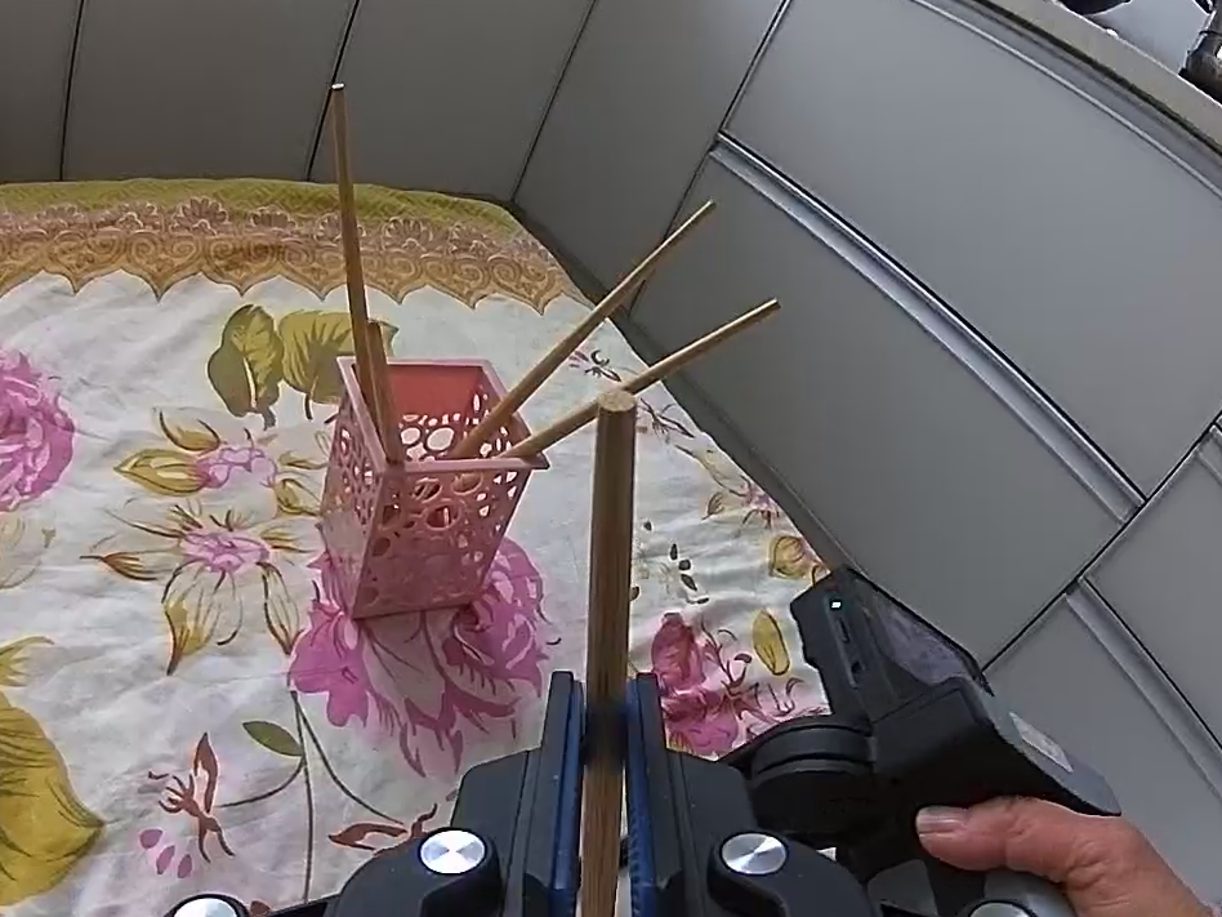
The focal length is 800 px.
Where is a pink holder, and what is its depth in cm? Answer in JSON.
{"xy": [413, 537], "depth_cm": 34.2}
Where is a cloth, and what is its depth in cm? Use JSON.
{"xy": [68, 682], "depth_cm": 27.3}
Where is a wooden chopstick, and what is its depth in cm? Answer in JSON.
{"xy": [505, 409], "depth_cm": 35.4}
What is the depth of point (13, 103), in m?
0.731
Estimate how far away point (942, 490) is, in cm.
86.5
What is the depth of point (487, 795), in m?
0.090
